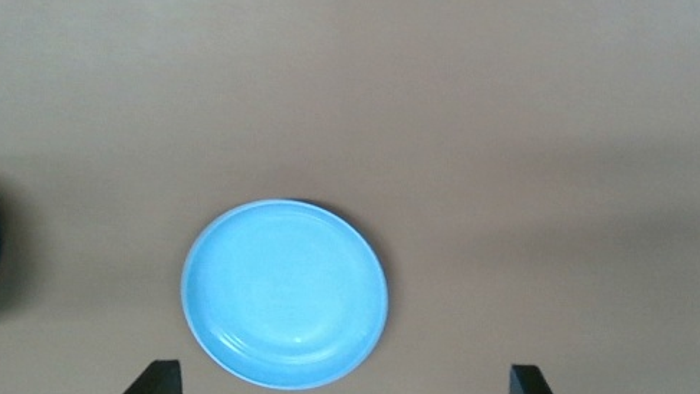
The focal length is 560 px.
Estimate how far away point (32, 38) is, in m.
0.511
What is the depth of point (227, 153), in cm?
53.1
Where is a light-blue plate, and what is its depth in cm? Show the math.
Pixel: (283, 281)
Endpoints: (183, 294), (387, 294)
Apparent span = 387 − 183 = 204 px
Real span ≈ 19.9 cm
Depth = focal length × real span ÷ apparent span = 560 × 19.9 ÷ 204 = 54.6 cm
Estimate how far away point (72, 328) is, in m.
0.573
